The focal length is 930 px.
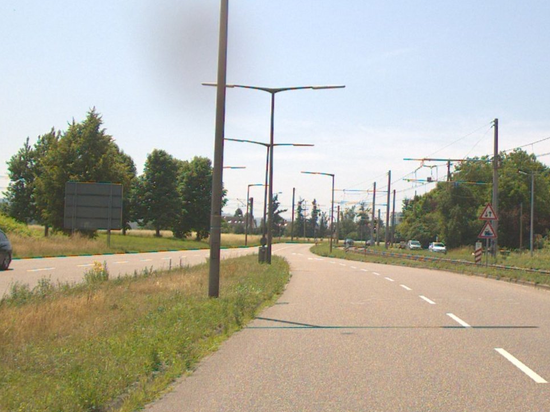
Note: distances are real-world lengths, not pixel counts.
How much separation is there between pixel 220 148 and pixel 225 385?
1065cm

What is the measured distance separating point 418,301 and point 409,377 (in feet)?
38.7

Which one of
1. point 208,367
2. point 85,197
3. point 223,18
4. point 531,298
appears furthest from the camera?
point 85,197

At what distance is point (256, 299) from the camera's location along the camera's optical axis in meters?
20.5

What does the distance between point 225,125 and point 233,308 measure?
4.45 metres

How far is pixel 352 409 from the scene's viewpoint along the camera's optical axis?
26.2 ft

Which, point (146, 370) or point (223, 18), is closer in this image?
point (146, 370)

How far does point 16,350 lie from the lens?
9.90 m

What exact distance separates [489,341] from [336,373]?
3755 millimetres

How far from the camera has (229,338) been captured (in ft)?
45.5

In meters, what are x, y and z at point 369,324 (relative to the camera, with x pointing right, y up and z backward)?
(1.62, -1.94, -15.81)

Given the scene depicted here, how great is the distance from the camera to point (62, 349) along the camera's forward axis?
33.6ft

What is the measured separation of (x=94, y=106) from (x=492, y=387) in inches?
2595

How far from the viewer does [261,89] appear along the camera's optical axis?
1895 inches

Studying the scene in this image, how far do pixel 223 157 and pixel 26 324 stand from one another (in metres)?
8.64

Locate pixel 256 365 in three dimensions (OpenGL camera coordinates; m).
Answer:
(-0.21, -1.77, -10.77)

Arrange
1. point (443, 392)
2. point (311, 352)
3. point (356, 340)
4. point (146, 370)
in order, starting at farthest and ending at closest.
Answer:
point (356, 340), point (311, 352), point (146, 370), point (443, 392)

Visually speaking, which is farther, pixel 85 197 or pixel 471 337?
pixel 85 197

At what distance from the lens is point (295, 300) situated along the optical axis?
2246cm

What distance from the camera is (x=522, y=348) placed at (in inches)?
481

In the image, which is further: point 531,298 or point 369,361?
point 531,298

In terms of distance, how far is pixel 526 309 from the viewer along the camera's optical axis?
61.0 ft

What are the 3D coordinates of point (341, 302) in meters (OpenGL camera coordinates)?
(1.55, -2.14, -21.47)
